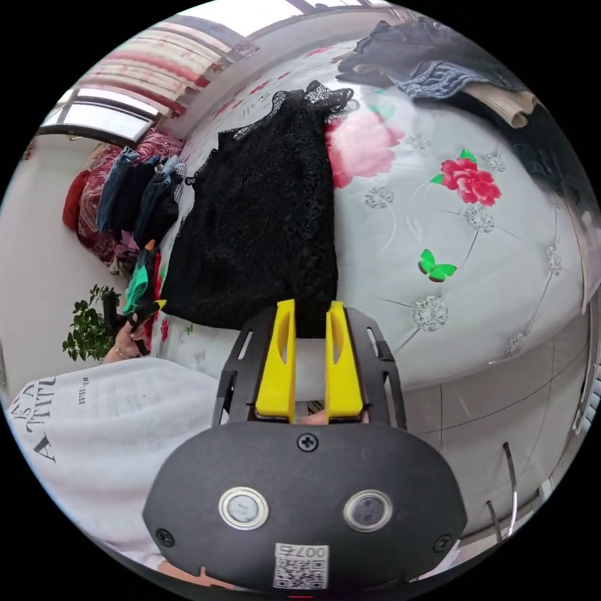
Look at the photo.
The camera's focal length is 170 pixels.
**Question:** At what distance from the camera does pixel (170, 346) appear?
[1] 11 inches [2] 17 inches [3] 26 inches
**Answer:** 2

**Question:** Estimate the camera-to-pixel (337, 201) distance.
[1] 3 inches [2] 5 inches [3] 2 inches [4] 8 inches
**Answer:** 4

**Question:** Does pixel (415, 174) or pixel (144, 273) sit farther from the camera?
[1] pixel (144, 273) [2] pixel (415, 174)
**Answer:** 1

